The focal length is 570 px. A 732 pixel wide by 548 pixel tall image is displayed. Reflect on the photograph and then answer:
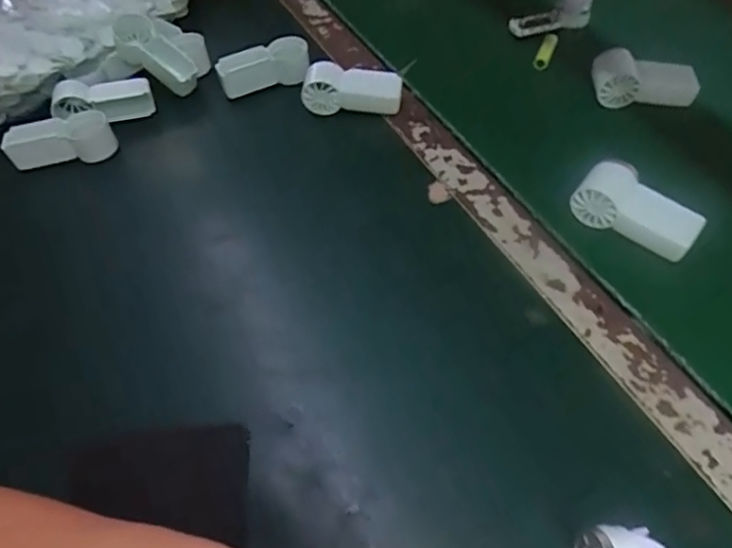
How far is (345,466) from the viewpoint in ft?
1.18

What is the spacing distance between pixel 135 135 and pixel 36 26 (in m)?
0.15

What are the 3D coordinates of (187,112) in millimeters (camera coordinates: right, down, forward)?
(-187, -169, 598)

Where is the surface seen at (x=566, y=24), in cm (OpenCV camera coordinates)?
(23.0, -28.6, 65.1)

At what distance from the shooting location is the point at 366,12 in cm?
78.3

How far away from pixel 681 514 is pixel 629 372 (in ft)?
0.30

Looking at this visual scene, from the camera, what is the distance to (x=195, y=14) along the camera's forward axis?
0.78 meters

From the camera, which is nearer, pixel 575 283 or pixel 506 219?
pixel 575 283

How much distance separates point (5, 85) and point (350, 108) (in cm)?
31.4

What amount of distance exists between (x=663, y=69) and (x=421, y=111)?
0.777 feet

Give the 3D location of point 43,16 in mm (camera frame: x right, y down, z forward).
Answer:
(-325, -259, 572)

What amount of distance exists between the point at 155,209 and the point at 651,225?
0.50 metres

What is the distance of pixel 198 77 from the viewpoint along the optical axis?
58.8cm

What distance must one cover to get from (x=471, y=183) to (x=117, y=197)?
1.243ft

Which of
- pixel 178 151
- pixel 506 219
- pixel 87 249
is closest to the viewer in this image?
pixel 506 219

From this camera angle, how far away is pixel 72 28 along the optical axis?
0.58 metres

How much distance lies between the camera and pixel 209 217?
0.68m

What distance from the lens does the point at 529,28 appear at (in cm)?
63.7

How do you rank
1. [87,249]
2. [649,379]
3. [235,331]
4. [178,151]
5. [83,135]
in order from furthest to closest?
1. [235,331]
2. [87,249]
3. [178,151]
4. [83,135]
5. [649,379]

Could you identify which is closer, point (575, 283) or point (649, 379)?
point (649, 379)

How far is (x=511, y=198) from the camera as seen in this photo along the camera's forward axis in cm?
48.7

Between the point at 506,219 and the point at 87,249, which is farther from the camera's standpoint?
the point at 87,249

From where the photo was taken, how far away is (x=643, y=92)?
550 millimetres
